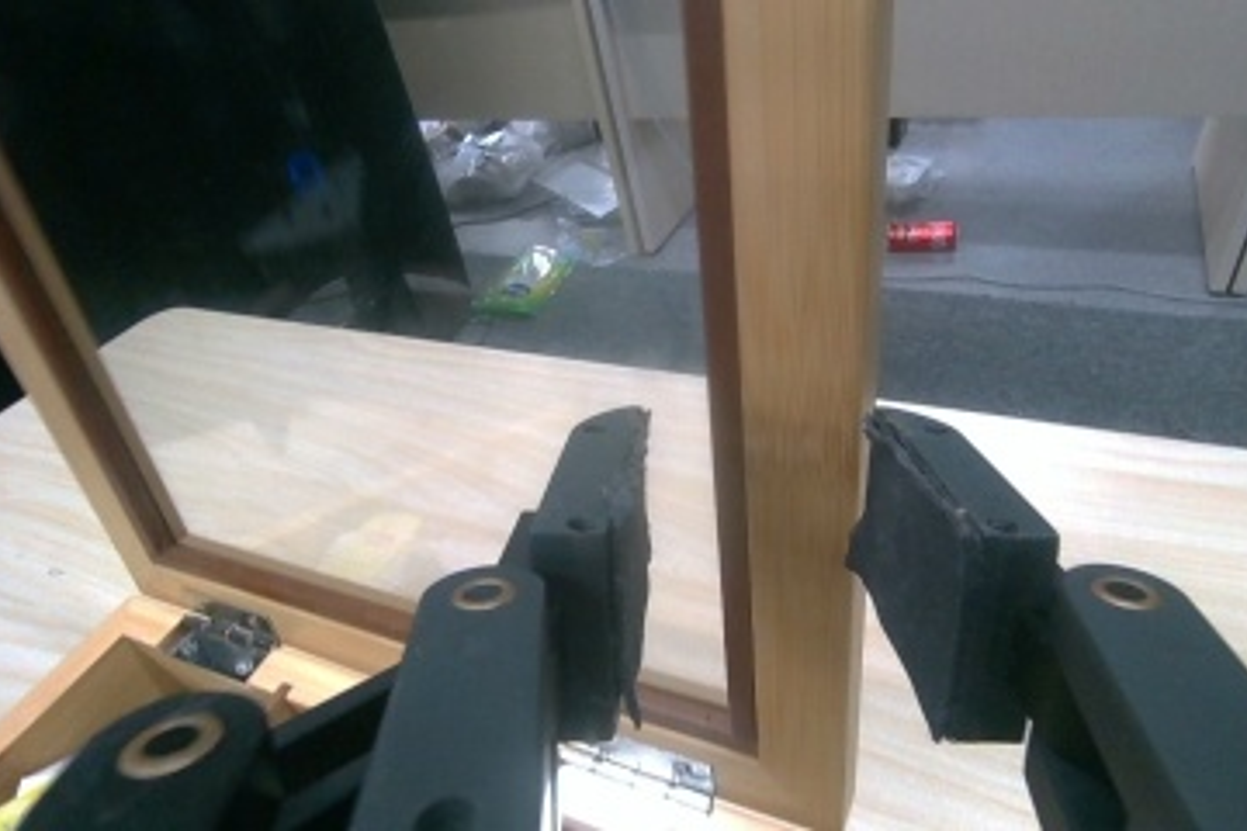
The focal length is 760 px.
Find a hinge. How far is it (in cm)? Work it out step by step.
Pixel: (226, 642)
Edge pixels: (218, 668), (239, 610)
Span in pixels = √((239 - 218)² + (668 - 610)²) = 62 px
Actual span ≈ 1.7 cm
Distance = focal length × actual span / span in pixels = 760 × 1.7 / 62 = 20.8 cm
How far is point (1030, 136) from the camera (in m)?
1.965
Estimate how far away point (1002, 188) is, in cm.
178.7
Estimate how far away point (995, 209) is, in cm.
171.9
